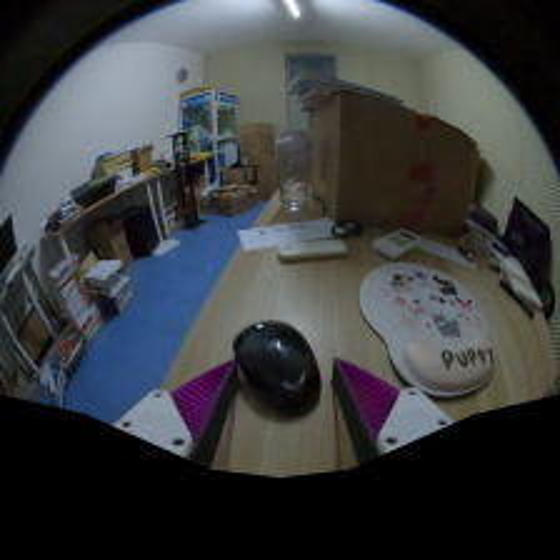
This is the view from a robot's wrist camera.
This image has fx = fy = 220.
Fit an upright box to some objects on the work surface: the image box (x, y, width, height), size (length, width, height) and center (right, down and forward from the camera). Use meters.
- black computer mouse: [232, 320, 88, 92]; [0.083, 0.058, 0.043]; [-0.001, 0.078, 0.182] m

